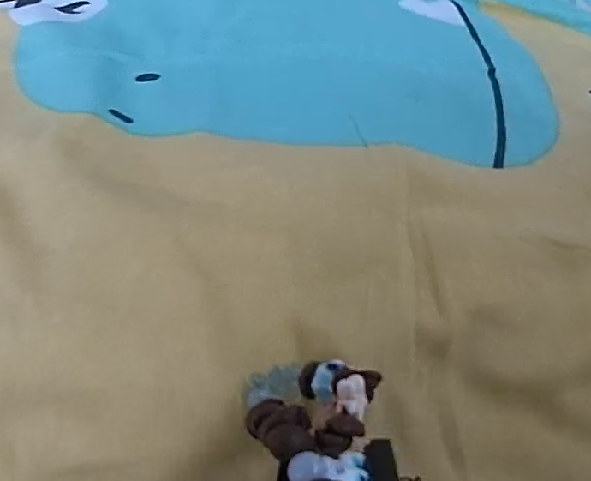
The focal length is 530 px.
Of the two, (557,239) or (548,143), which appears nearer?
(557,239)

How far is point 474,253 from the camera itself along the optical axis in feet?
0.585

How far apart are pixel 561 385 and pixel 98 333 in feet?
0.477

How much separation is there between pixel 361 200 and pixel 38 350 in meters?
0.121

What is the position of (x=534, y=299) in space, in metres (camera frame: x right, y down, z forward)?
(0.083, 0.019, 0.168)

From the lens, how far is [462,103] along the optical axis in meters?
0.249

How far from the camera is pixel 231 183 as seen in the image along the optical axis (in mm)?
193

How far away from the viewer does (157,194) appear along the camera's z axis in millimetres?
188

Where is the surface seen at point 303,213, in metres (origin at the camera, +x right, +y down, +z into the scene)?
(0.003, -0.010, 0.184)

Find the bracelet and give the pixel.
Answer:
(319,434)

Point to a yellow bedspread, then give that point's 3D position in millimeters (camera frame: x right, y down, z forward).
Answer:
[89,272], at (-68, 9, 163)

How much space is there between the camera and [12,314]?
152mm

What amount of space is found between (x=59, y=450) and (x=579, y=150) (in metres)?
0.253

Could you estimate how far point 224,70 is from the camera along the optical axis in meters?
0.252

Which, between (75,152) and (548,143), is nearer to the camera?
(75,152)

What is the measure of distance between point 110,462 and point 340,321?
0.078 m

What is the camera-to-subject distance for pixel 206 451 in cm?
12.8

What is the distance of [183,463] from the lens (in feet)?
0.411

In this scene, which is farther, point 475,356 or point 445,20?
point 445,20
